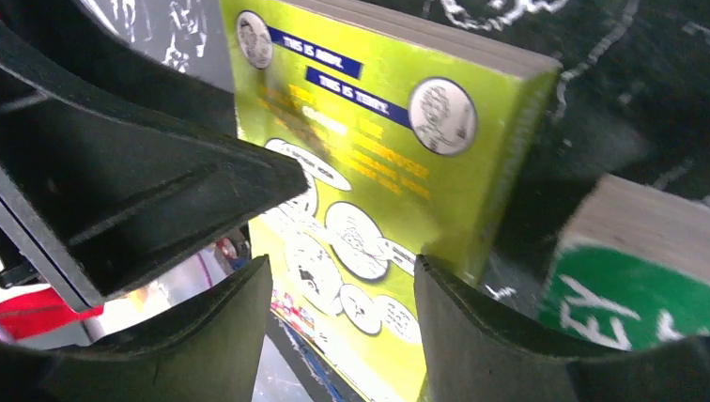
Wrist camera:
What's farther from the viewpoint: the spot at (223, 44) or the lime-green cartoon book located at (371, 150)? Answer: the spot at (223, 44)
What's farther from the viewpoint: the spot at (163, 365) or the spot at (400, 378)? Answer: the spot at (400, 378)
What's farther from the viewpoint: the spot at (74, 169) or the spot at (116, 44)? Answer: the spot at (116, 44)
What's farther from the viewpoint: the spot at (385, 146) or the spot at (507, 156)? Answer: the spot at (385, 146)
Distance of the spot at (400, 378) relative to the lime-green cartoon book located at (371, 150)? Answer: 11.6 cm
